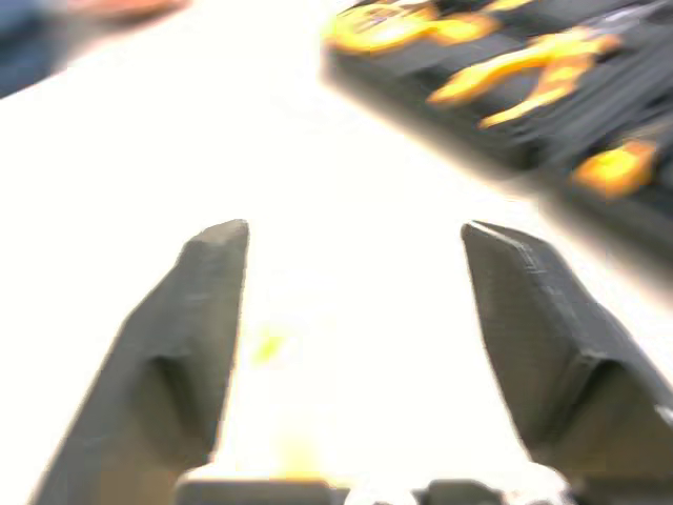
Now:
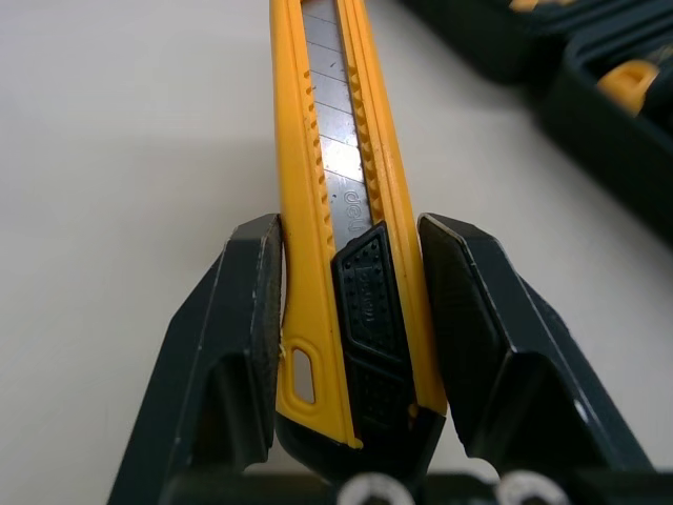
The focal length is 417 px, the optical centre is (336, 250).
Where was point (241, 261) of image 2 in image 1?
on the gripper
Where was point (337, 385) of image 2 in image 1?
out of view
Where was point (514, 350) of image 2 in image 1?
on the gripper
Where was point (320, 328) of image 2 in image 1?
out of view
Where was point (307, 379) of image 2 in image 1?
out of view
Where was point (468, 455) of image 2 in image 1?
on the gripper
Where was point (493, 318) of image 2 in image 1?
on the gripper
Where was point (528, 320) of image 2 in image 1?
on the gripper
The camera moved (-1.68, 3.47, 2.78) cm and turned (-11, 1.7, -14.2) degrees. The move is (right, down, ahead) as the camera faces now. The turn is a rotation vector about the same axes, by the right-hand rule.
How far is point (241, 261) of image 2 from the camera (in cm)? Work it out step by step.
Match in image 1: it moves with the camera, so can't triangulate
Estimated depth: about 7.1 cm
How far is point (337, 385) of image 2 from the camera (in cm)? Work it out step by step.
Match in image 1: out of view, so can't triangulate
Estimated depth: about 8.0 cm
